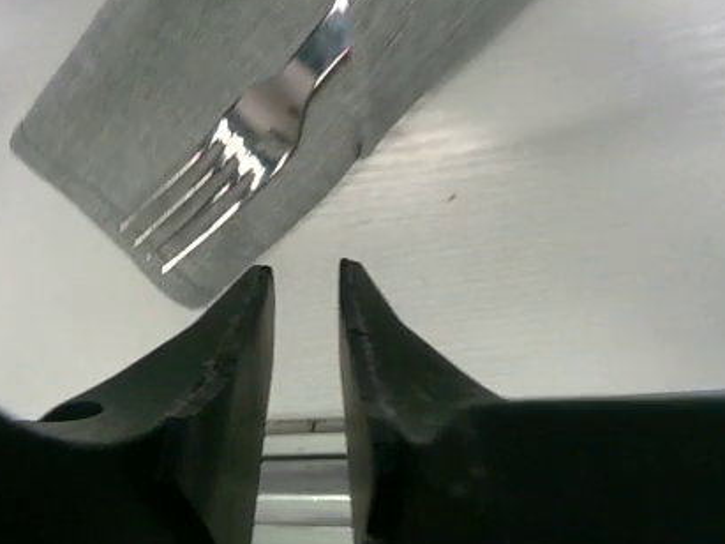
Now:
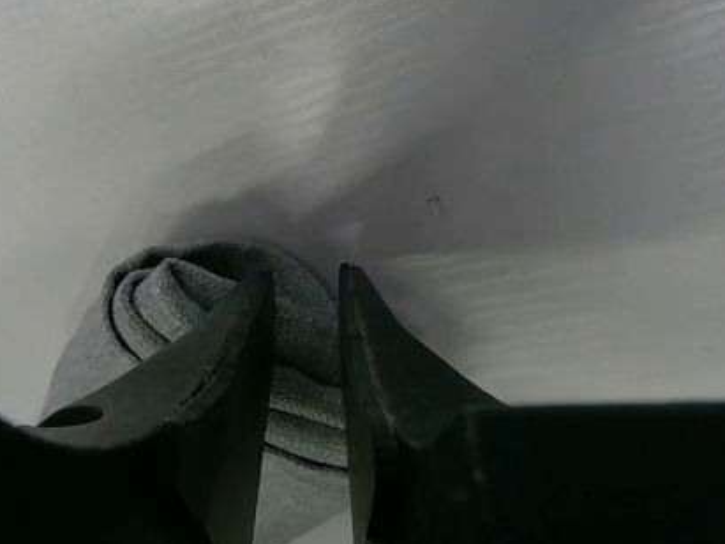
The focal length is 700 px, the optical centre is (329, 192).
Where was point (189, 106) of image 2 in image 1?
out of view
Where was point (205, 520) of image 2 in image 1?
on the gripper
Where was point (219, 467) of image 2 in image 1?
on the gripper
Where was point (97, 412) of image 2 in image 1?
on the gripper
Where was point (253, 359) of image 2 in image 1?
on the gripper
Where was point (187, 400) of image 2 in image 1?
on the gripper
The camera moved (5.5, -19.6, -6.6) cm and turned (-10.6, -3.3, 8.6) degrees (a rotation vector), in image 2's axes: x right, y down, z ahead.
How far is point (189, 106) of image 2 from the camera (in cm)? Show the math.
In image 1: out of view, so can't triangulate
Depth by eye ≈ 14.9 cm
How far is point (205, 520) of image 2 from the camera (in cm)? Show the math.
In image 1: it moves with the camera, so can't triangulate
Depth by eye ≈ 6.6 cm
